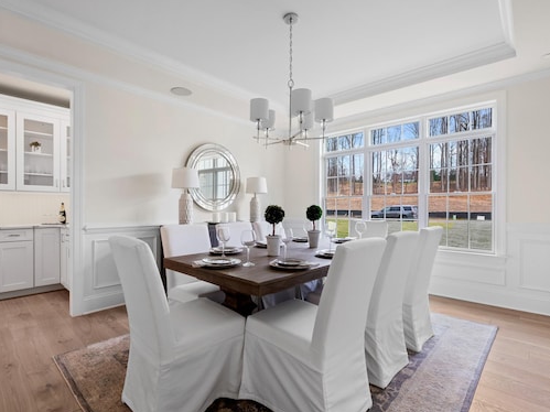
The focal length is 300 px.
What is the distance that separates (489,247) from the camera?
3804mm

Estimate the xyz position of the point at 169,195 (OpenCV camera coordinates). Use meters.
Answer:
(-1.40, -0.14, 3.91)

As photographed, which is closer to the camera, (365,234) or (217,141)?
(365,234)

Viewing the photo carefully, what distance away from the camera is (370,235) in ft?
11.3

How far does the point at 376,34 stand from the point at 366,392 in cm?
281

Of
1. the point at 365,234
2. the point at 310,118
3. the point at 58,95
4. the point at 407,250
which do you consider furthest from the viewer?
the point at 58,95

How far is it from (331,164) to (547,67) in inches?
110

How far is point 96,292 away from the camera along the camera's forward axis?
320 cm

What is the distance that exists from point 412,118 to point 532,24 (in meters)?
1.84

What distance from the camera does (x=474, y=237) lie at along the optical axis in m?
3.91

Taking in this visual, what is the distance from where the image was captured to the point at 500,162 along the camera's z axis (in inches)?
144

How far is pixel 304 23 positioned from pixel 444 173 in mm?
2775

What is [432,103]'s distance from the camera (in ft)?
13.5

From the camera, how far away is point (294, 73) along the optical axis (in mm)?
3487

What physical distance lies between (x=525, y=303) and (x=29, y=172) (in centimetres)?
626

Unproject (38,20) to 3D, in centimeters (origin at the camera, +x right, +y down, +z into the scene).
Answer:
(-182, -142, 223)

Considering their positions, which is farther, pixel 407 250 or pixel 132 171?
pixel 132 171

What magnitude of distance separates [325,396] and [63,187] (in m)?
4.43

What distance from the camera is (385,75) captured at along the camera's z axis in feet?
12.0

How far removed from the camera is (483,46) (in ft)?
10.0

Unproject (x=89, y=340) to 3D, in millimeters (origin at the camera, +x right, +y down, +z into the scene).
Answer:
(-1585, 1154, 2474)

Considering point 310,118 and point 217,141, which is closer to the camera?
point 310,118

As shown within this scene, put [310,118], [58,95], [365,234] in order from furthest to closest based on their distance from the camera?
[58,95] → [365,234] → [310,118]
